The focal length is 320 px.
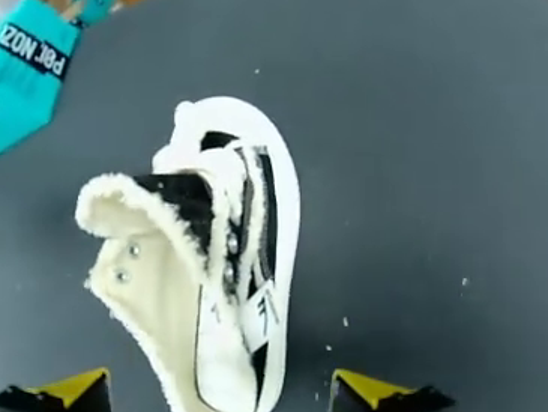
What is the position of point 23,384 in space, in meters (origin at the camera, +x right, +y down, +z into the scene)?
(-0.340, 0.238, 0.278)

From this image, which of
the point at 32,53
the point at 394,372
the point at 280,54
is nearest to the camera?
the point at 394,372

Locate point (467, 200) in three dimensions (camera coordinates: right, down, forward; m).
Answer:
(0.153, -0.010, 0.214)

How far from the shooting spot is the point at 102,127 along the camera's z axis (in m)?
0.34

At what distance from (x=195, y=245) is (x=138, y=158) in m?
0.21

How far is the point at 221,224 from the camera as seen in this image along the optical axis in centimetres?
15.7

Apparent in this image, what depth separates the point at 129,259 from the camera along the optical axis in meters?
0.18

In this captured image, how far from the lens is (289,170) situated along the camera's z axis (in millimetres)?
244

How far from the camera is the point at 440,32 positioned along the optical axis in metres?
0.26

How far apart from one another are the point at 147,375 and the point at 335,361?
169 millimetres

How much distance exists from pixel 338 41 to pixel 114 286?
11.58 inches

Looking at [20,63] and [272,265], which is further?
[20,63]

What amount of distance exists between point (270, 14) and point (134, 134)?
0.21m

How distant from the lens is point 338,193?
9.52 inches

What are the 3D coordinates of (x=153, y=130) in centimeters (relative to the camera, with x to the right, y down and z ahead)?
(-12.4, -8.4, 31.1)

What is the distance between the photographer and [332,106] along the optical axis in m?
0.26

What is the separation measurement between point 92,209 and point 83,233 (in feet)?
0.69

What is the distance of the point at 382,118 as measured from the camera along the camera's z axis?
250 mm

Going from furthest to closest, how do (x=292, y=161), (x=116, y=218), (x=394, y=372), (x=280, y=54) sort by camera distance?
(x=280, y=54), (x=292, y=161), (x=394, y=372), (x=116, y=218)

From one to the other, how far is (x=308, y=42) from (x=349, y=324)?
0.26 meters

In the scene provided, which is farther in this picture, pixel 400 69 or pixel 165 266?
pixel 400 69

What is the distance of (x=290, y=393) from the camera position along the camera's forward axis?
20.7cm

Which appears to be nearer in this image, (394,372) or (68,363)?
(394,372)
